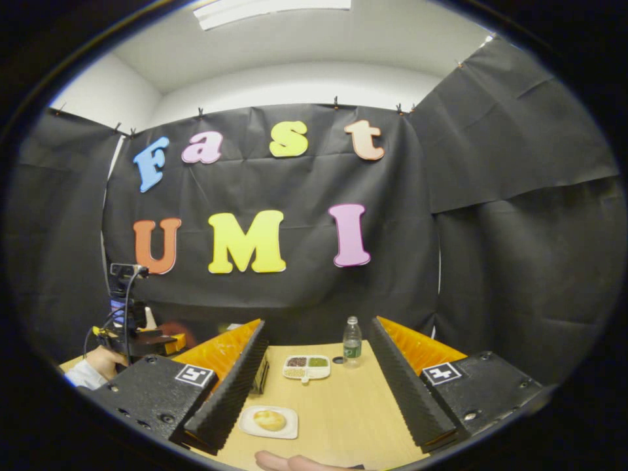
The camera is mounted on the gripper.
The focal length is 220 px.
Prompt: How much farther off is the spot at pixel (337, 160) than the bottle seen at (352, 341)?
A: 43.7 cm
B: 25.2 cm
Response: A

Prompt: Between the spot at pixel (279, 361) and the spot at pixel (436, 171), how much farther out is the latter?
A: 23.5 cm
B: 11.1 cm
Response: A

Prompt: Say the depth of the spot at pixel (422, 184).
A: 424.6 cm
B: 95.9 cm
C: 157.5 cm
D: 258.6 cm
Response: B

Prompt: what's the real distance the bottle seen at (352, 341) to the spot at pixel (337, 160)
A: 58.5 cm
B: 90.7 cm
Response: B

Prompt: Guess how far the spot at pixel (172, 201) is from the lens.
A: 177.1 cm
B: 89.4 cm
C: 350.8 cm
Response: B

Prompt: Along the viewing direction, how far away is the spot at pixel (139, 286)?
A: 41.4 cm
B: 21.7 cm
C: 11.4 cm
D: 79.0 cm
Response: D

